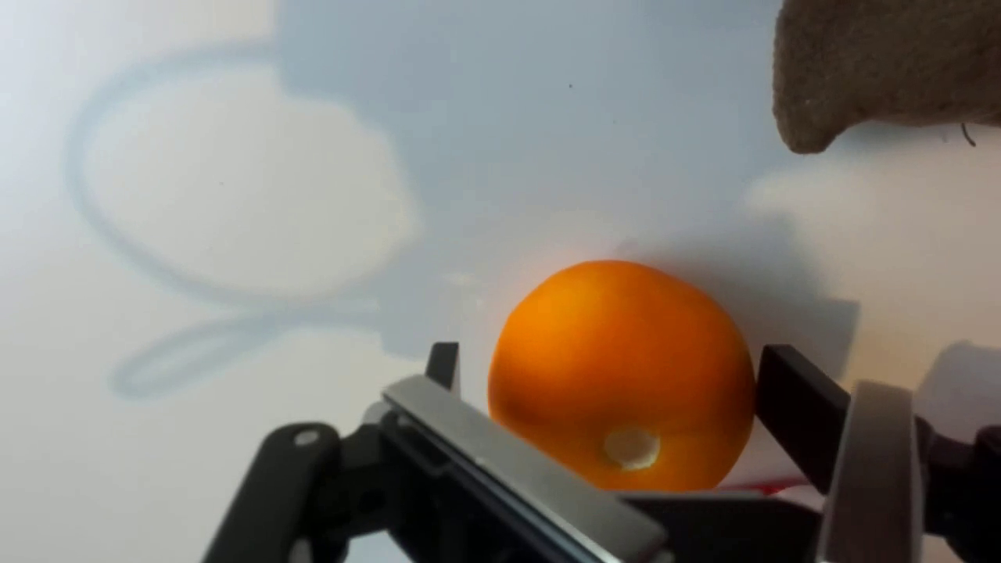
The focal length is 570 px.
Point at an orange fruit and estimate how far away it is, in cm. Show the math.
Location: (622, 337)
Edge pixels: (515, 308), (744, 446)
Size in the image = sqrt((744 - 515)^2 + (446 - 308)^2) = 267 px
Real size: about 7.4 cm
Distance = focal length * real size / size in the image = 570 * 7.4 / 267 = 15.8 cm
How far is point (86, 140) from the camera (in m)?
0.187
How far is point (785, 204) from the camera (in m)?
0.169
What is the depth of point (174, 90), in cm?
17.8
